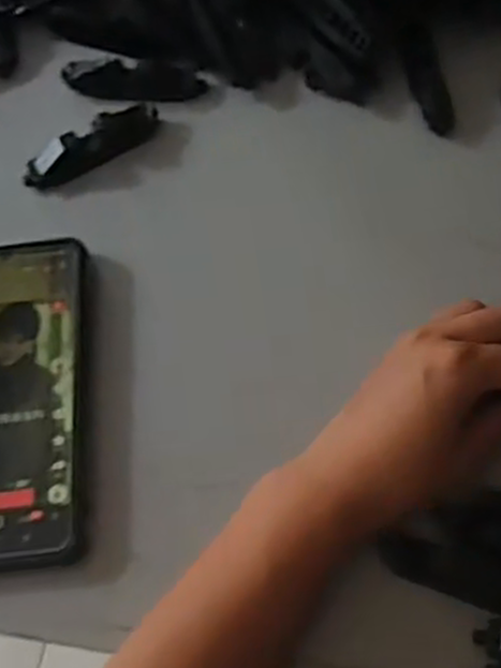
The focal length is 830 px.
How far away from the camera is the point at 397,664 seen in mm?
350

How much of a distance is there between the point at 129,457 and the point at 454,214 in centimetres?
21.2

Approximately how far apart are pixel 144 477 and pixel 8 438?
0.066 m

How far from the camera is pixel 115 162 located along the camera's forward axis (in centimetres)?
49.3

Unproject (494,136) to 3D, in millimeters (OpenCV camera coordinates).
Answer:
(139, -113, 464)

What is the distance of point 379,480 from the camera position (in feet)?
1.110

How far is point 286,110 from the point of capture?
48.8 cm

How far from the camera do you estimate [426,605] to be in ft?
1.178

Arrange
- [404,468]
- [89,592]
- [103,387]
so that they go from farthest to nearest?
1. [103,387]
2. [89,592]
3. [404,468]

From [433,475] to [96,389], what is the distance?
0.591 ft

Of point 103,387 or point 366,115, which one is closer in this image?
point 103,387

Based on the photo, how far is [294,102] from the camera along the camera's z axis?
0.492 metres

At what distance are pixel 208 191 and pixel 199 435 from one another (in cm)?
13.7

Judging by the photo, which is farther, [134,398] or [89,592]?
[134,398]

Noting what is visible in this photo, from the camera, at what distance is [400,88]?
48.6cm

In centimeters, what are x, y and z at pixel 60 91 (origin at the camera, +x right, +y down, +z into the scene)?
(-11.1, -14.4, 52.8)

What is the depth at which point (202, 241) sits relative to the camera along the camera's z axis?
1.501 ft

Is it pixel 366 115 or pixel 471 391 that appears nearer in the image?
pixel 471 391

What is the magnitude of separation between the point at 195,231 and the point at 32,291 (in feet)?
0.291

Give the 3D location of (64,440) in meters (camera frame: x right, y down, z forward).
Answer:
(-0.088, 0.052, 0.417)

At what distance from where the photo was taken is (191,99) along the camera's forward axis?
1.644 feet

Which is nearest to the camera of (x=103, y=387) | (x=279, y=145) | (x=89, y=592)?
(x=89, y=592)

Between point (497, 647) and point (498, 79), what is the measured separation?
1.041ft
